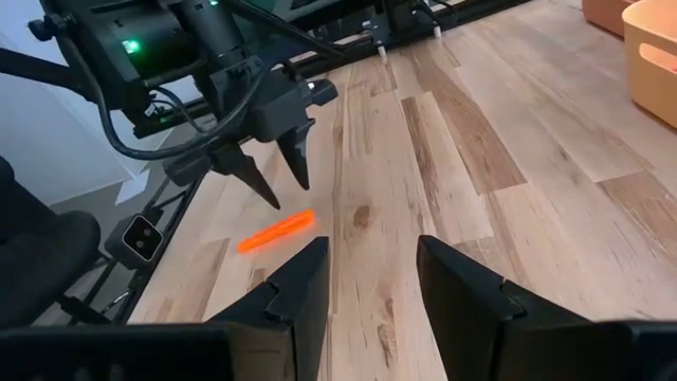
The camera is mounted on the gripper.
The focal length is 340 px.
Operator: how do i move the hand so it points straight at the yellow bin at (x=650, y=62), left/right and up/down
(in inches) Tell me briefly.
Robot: The offset is 9.5 in to the right and 2.2 in up.
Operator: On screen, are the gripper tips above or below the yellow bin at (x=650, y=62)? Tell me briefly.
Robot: In the picture, the gripper tips are below the yellow bin at (x=650, y=62).
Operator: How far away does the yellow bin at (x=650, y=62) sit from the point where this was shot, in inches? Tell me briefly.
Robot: Approximately 11.0 in.
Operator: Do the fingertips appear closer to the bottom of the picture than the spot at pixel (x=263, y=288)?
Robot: No.
